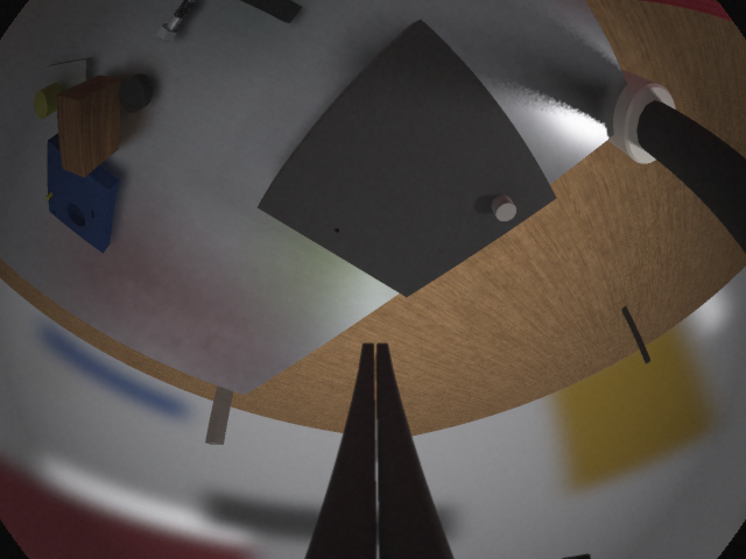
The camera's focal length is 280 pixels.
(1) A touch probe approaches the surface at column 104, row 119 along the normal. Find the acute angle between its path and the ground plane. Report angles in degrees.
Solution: 0
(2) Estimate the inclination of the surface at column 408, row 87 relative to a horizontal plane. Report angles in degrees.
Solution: 0
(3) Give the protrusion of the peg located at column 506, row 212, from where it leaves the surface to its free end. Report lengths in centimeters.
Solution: 1.2
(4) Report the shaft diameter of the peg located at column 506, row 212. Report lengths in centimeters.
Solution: 1.7
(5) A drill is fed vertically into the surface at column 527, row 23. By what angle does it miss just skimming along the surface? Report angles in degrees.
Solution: 90
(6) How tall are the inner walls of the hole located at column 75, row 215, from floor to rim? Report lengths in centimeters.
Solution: 1.4
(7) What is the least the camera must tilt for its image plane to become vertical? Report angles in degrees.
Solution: 41
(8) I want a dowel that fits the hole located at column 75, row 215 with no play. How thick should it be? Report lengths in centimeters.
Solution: 4.1
